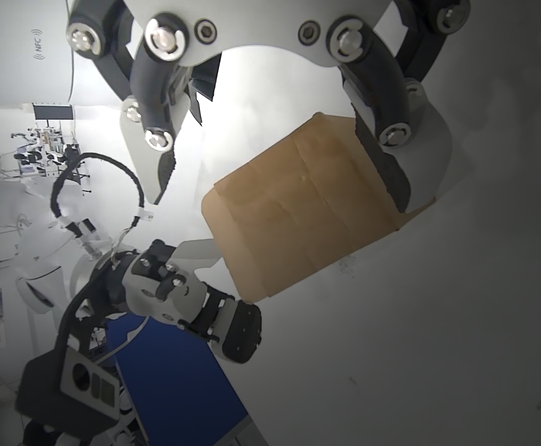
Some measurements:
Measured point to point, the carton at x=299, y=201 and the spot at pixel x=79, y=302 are 210 mm apart.
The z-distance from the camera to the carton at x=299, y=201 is 136 mm.
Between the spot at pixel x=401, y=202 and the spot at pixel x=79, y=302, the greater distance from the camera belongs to the spot at pixel x=79, y=302.
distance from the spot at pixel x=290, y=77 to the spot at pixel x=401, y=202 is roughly 202 mm
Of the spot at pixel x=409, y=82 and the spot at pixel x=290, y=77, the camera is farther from the spot at pixel x=290, y=77.
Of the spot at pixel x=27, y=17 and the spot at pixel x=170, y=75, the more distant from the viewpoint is the spot at pixel x=27, y=17.
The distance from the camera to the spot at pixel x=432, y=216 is 183 mm.
